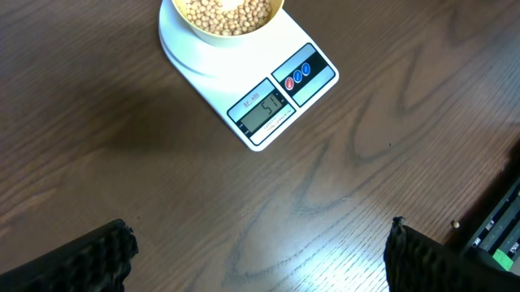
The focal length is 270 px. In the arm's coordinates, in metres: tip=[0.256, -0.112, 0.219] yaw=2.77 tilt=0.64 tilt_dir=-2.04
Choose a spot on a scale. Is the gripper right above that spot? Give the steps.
Scale: at (261, 79)
Going straight down, the gripper lands at: (245, 208)
Offset right in the image ≈ 0.015 m
Offset up in the image ≈ 0.153 m
Image right, in the arm's axes = (cos(yaw), sin(yaw)) = (cos(2.77), sin(2.77)) = (-0.932, 0.363)
Image up, in the arm's axes = (-sin(yaw), cos(yaw)) = (-0.363, -0.932)
Move = offset right · image right + offset up · image up = 0.015 · (-0.932, 0.363) + 0.153 · (-0.363, -0.932) = (-0.070, -0.137) m
New position = tip + move = (0.256, -0.112) + (-0.070, -0.137) = (0.186, -0.249) m
Length of the move = √((-0.070)² + (-0.137)²) = 0.154 m
Lined up (within 0.02 m)? 0.154 ≥ 0.02, so no
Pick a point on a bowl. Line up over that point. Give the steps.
Bowl: at (221, 40)
Going straight down, the gripper lands at: (245, 208)
Offset right in the image ≈ -0.030 m
Offset up in the image ≈ 0.166 m
Image right, in the arm's axes = (cos(yaw), sin(yaw)) = (cos(2.77), sin(2.77)) = (-0.932, 0.363)
Image up, in the arm's axes = (-sin(yaw), cos(yaw)) = (-0.363, -0.932)
Move = offset right · image right + offset up · image up = -0.030 · (-0.932, 0.363) + 0.166 · (-0.363, -0.932) = (-0.032, -0.166) m
New position = tip + move = (0.256, -0.112) + (-0.032, -0.166) = (0.224, -0.278) m
Length of the move = √((-0.032)² + (-0.166)²) = 0.169 m
Already lined up (within 0.02 m)? 0.169 ≥ 0.02, so no
